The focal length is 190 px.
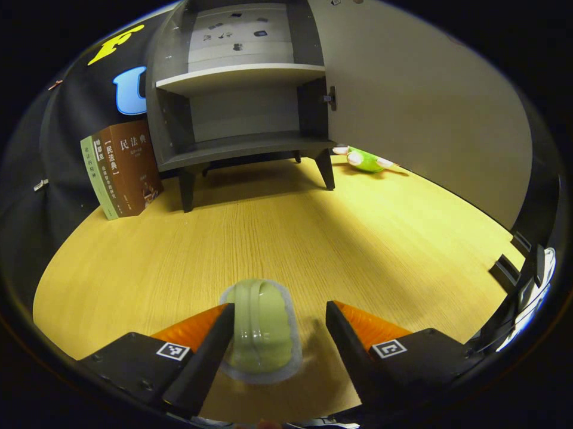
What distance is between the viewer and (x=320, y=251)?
0.27 meters

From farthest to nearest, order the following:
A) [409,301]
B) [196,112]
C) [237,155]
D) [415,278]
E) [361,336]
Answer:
[196,112], [237,155], [415,278], [409,301], [361,336]

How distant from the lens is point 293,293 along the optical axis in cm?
20.5

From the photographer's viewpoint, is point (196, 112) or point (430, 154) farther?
point (196, 112)

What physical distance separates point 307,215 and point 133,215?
43.9cm

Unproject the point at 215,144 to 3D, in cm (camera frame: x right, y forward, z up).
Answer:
(-17.8, 42.8, 20.2)

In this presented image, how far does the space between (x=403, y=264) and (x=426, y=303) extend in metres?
0.08

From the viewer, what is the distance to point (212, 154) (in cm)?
32.1

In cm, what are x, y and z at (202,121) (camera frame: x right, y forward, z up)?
(-26.2, 49.4, 33.6)

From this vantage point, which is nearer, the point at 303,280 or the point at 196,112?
the point at 303,280

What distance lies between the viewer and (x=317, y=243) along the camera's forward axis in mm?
280

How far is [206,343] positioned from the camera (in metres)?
0.08

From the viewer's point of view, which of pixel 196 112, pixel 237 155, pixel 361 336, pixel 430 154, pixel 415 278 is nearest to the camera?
pixel 361 336

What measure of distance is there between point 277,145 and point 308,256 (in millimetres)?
231

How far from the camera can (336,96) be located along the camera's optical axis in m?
0.28

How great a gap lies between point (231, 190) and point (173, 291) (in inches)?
12.52

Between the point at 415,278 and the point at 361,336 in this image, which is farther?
the point at 415,278

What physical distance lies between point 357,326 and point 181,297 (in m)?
0.21

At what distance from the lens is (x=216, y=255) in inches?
10.37

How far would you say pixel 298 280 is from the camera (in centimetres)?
22.1

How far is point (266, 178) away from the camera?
516 mm

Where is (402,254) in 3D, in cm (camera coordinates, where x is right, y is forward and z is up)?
(17.6, 24.5, -6.7)

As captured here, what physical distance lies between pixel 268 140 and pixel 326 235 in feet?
0.87
